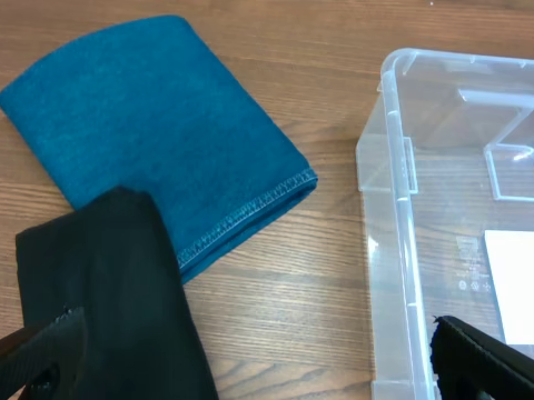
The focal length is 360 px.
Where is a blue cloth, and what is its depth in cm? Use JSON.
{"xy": [136, 117], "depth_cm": 38.3}
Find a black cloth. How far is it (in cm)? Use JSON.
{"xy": [96, 259], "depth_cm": 30.5}
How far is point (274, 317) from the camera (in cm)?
37.2
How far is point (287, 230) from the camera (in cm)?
40.6
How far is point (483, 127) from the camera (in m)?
0.409
